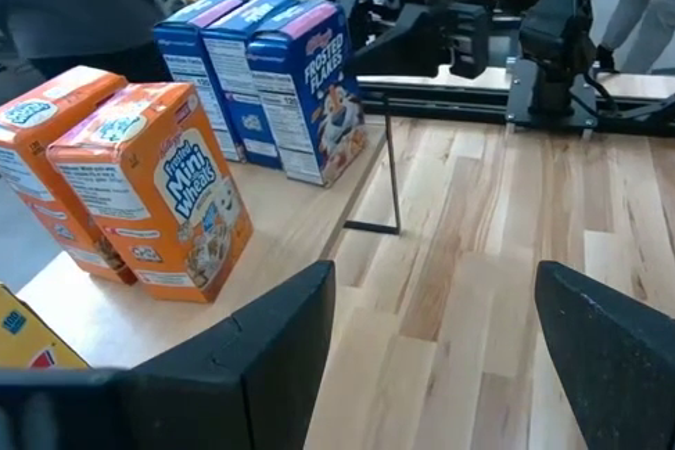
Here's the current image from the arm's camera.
> Sideways distance, fingertips to the yellow box seen at (4,339) in inches?
left by 5.8
> how much left or right till im lined up with the blue cereal box seen at (301,47)
Answer in inches.
left by 3.0
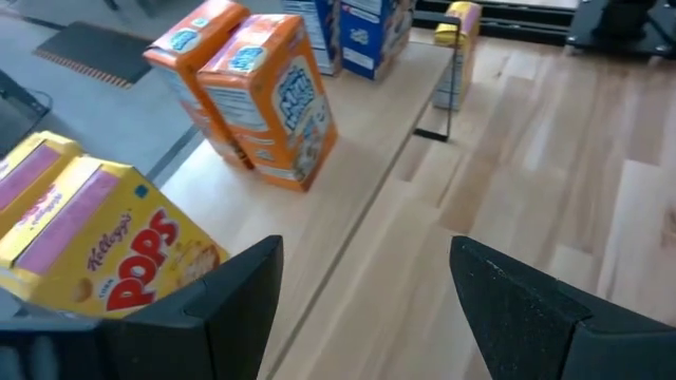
> Sideways distance, fingertips to the yellow box seen at (38,158) in inches?
left by 7.1
> how much left or right till im lined up with the blue box seen at (327,37)
Answer in inches.
left by 0.9
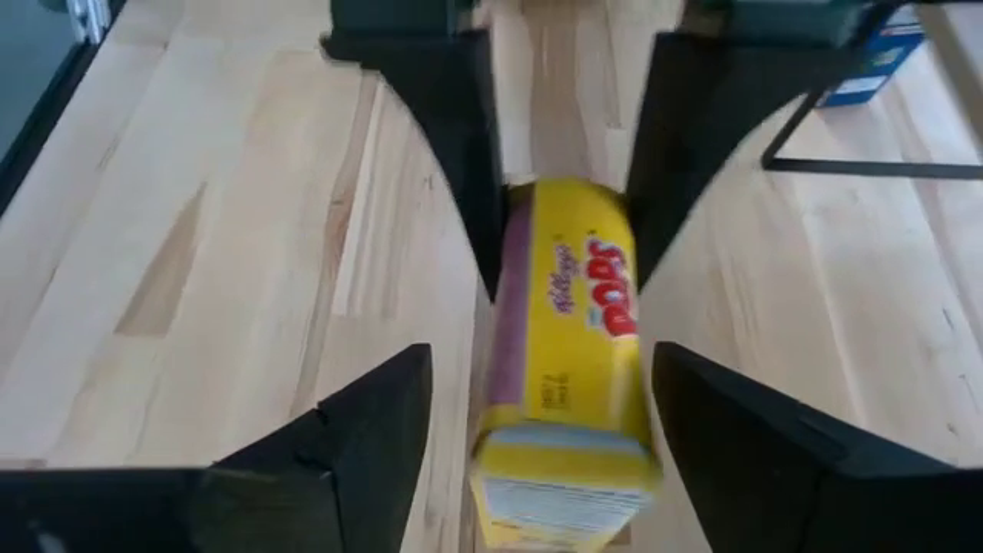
> Sideways distance, fingertips to the box seen at (899,37) in inches?
right by 10.2
